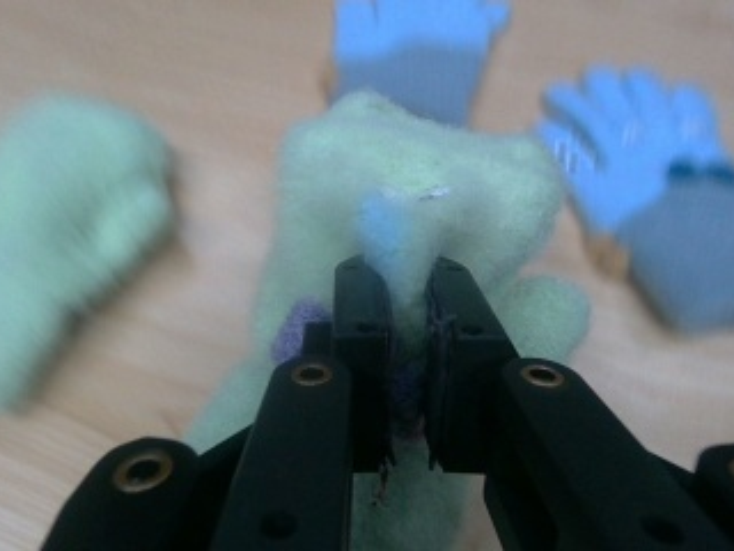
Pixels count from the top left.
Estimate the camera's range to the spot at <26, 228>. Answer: 15.5 cm
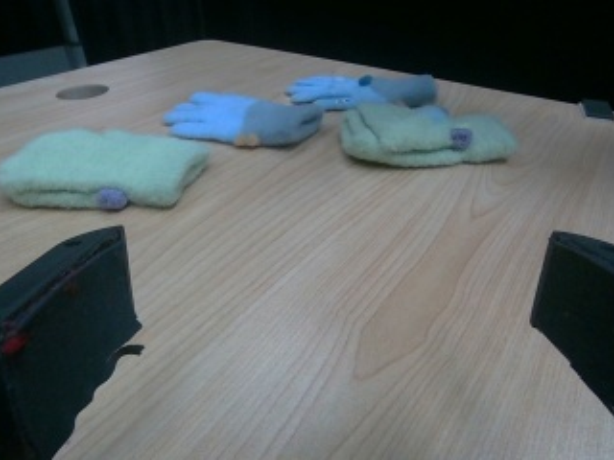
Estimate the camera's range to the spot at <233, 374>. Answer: 14.9 cm
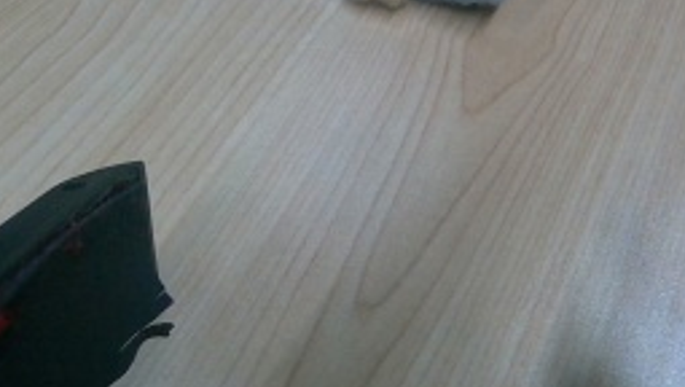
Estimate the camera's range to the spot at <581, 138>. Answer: 14.2 cm
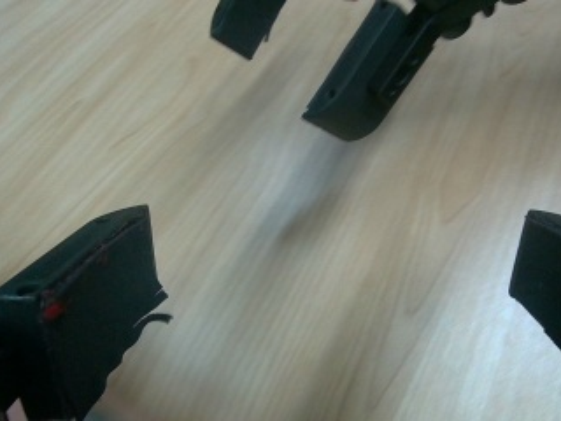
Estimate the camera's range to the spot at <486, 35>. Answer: 28.2 cm
